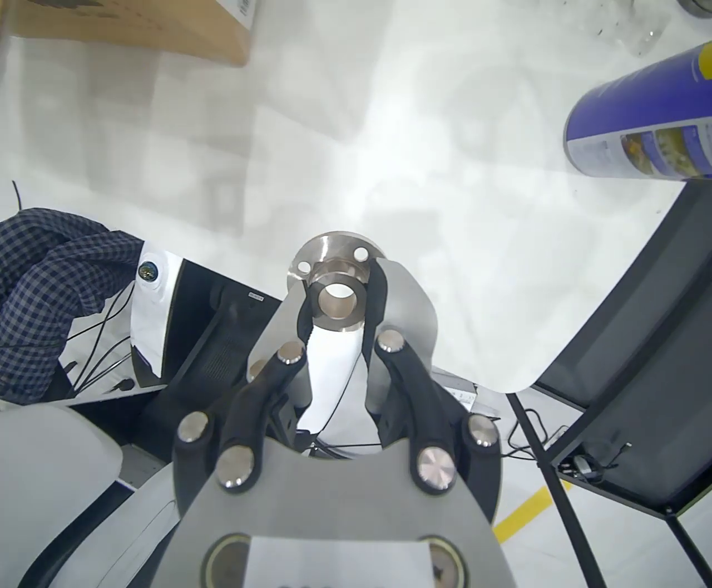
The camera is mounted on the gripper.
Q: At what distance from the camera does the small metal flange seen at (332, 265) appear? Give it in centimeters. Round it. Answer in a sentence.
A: The estimated depth of the small metal flange seen at (332, 265) from the camera is 12 centimetres.
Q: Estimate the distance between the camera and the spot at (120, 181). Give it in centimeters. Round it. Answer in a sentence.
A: Relative to the camera, the spot at (120, 181) sits at a depth of 28 centimetres.
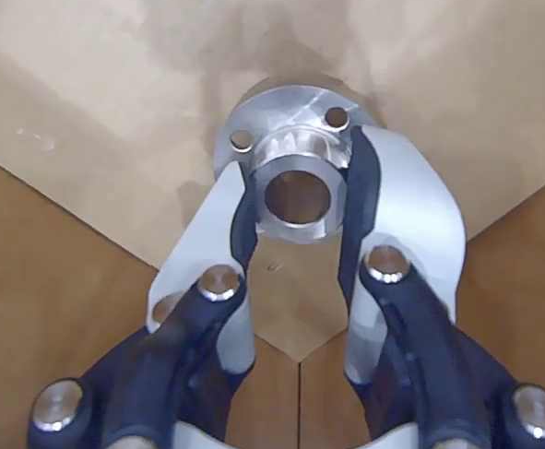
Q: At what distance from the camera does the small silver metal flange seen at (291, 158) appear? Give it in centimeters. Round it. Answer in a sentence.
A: The estimated depth of the small silver metal flange seen at (291, 158) from the camera is 12 centimetres.
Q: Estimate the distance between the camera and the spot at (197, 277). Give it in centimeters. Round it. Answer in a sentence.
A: Relative to the camera, the spot at (197, 277) sits at a depth of 10 centimetres.
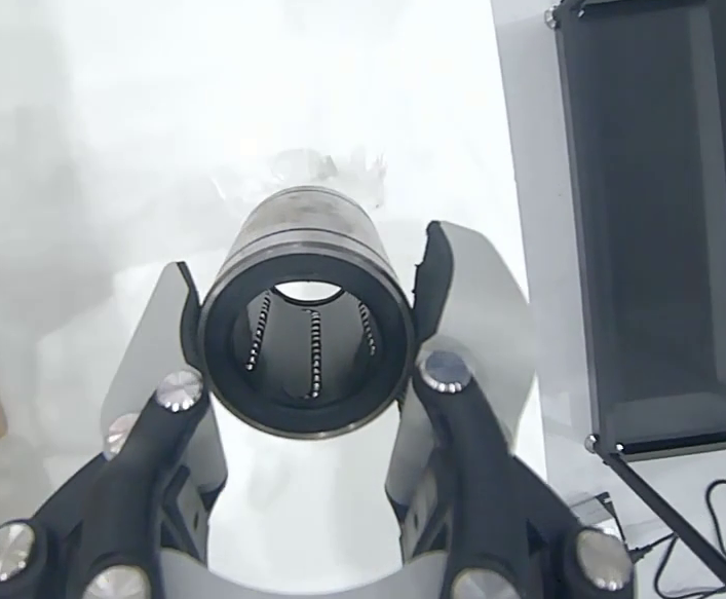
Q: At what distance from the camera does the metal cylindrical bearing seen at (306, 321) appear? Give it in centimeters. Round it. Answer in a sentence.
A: The estimated depth of the metal cylindrical bearing seen at (306, 321) from the camera is 14 centimetres.
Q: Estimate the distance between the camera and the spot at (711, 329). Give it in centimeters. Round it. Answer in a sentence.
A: Relative to the camera, the spot at (711, 329) sits at a depth of 92 centimetres.
